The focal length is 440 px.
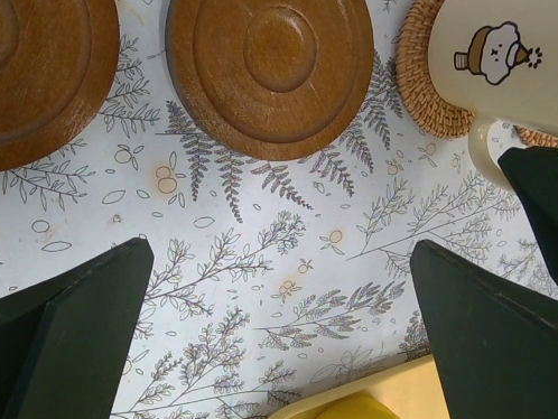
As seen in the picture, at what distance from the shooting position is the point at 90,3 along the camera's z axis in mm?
167

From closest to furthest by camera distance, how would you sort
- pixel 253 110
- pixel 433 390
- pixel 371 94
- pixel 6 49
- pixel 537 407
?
pixel 537 407 < pixel 6 49 < pixel 253 110 < pixel 371 94 < pixel 433 390

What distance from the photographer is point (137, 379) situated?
0.733ft

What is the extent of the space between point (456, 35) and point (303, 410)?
23.0 centimetres

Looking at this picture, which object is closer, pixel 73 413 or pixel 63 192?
pixel 73 413

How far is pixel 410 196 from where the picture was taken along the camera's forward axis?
11.10 inches

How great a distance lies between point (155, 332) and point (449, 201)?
20.8 centimetres

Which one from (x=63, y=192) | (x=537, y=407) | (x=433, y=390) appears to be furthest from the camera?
(x=433, y=390)

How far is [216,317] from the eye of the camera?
23.6 cm

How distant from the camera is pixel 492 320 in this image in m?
0.09

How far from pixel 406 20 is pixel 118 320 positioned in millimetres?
219

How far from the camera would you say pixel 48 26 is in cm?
16.4

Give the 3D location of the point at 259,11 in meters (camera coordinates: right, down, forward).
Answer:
(-0.009, -0.092, 0.200)

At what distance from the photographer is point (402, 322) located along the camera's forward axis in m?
0.31

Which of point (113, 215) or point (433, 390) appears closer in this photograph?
point (113, 215)

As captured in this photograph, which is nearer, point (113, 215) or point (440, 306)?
point (440, 306)

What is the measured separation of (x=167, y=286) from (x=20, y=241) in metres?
0.07

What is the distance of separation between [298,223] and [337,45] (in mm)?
98

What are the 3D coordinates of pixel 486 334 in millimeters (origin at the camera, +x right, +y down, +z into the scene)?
(46, 27, 95)

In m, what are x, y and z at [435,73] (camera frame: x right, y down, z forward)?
(0.091, -0.079, 0.249)

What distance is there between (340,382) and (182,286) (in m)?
0.14

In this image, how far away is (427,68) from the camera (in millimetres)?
254

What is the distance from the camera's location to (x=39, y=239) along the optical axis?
18.8 cm
